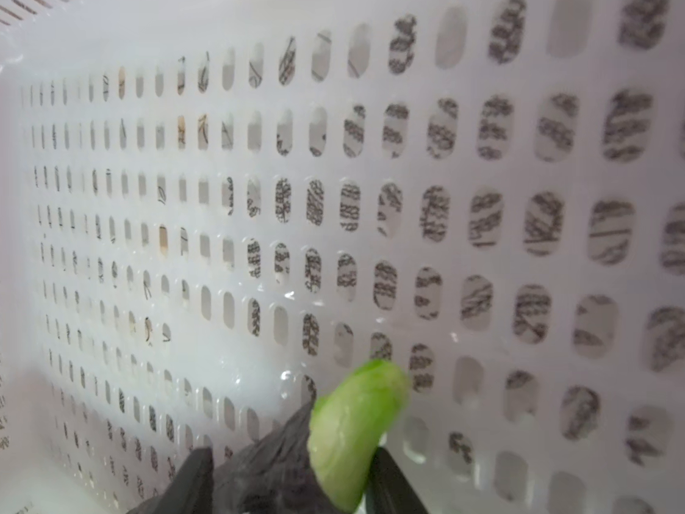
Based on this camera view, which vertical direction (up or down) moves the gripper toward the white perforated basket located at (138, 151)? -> up
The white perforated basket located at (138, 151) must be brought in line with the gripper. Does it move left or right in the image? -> right
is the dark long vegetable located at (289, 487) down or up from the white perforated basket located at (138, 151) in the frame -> down
